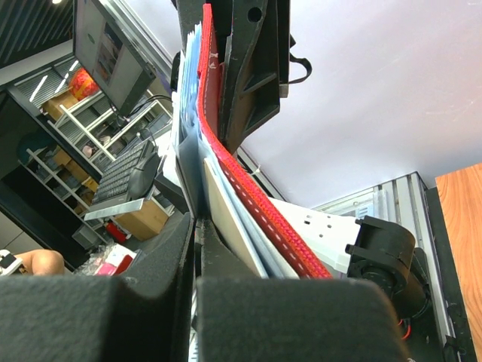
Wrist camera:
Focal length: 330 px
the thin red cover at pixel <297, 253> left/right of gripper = right
